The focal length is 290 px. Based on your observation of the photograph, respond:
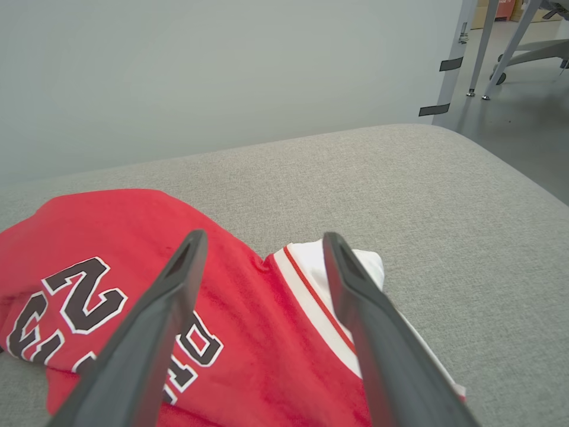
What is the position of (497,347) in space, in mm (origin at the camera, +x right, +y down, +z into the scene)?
(139, 88, 200)

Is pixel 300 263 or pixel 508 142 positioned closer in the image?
pixel 300 263

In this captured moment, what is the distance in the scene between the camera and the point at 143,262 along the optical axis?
23.4cm

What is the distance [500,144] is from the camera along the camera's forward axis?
4.332 feet

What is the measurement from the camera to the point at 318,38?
1.807ft

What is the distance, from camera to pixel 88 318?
0.180 meters

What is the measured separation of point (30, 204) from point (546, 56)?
224.8 centimetres

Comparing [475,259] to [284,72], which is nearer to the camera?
[475,259]

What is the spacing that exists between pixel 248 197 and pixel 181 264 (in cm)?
24.3

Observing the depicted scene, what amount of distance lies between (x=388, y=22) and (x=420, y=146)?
29.7 centimetres

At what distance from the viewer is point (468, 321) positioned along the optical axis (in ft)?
0.703

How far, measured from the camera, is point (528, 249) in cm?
26.3

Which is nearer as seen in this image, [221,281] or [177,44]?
[221,281]

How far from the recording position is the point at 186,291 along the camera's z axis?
0.270ft

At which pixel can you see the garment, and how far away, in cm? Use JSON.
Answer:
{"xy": [112, 236], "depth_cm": 25.2}

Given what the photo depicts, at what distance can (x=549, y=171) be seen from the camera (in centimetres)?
115.2

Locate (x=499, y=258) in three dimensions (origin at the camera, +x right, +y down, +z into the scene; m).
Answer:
(0.177, 0.038, 0.255)

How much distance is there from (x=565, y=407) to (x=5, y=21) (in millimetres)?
839
